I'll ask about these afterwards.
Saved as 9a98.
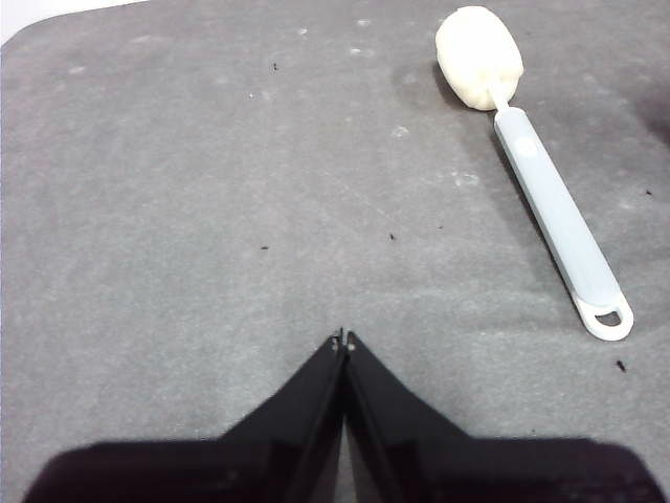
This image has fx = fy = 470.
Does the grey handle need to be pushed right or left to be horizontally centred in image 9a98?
Left.

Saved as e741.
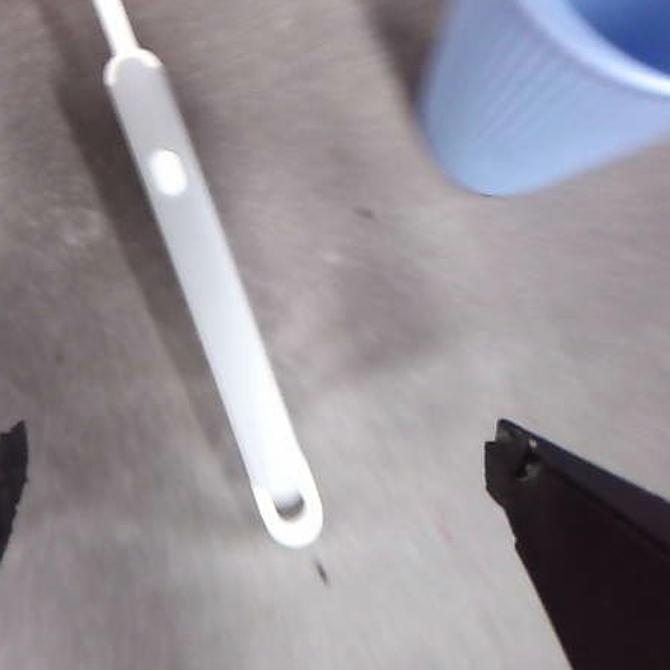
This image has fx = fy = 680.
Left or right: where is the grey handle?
Left.

